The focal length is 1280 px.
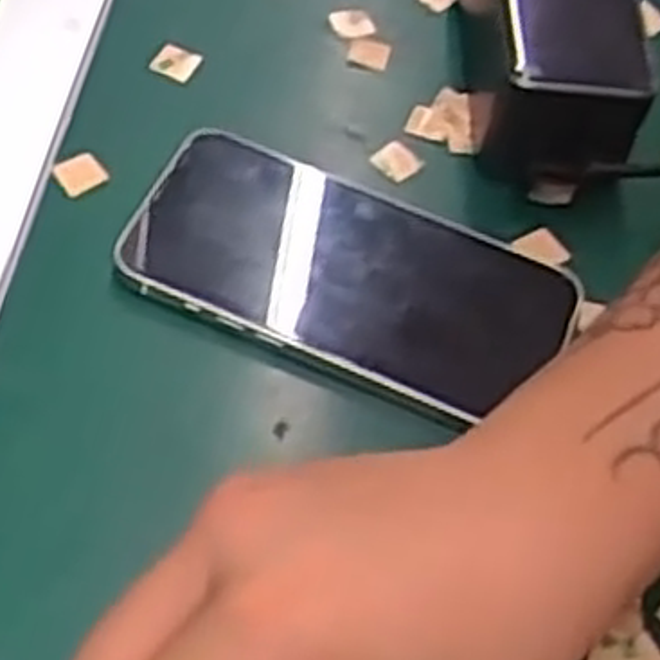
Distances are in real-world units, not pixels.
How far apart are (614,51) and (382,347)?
0.13 metres

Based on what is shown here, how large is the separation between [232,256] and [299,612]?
6.72 inches

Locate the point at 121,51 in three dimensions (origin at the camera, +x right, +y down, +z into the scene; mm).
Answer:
(-80, -106, 480)

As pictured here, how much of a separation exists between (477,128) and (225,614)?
0.848ft

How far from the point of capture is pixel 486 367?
409 millimetres

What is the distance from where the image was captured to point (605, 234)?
468 mm

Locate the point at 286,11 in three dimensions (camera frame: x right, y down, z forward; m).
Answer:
(-0.017, -0.129, 0.511)

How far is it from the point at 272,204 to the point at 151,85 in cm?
8.4

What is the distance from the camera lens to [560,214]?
46.6 centimetres

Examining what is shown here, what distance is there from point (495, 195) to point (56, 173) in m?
0.16

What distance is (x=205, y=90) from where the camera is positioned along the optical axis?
480 mm

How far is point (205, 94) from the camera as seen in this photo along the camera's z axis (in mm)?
479

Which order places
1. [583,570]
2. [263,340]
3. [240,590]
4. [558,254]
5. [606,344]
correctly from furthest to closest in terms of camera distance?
[558,254] → [263,340] → [606,344] → [583,570] → [240,590]

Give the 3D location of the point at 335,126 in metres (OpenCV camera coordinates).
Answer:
(0.002, -0.076, 0.476)

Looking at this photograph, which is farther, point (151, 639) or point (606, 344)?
point (606, 344)

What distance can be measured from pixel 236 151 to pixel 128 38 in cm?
7.5

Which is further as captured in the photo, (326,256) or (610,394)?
(326,256)

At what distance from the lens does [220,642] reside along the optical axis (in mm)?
271

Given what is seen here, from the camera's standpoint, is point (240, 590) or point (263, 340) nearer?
point (240, 590)

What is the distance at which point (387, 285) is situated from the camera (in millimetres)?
427

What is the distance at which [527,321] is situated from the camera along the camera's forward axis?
16.78 inches

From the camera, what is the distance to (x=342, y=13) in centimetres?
50.7

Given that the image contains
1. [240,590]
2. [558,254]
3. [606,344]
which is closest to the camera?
[240,590]
